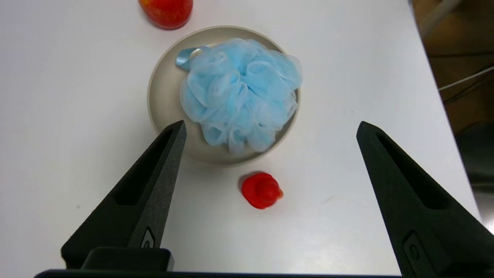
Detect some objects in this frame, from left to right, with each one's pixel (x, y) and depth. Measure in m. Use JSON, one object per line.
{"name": "beige plate", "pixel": [165, 108], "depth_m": 0.373}
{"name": "blue mesh bath sponge", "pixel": [239, 91], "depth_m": 0.281}
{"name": "red rubber toy", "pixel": [261, 190], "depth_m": 0.316}

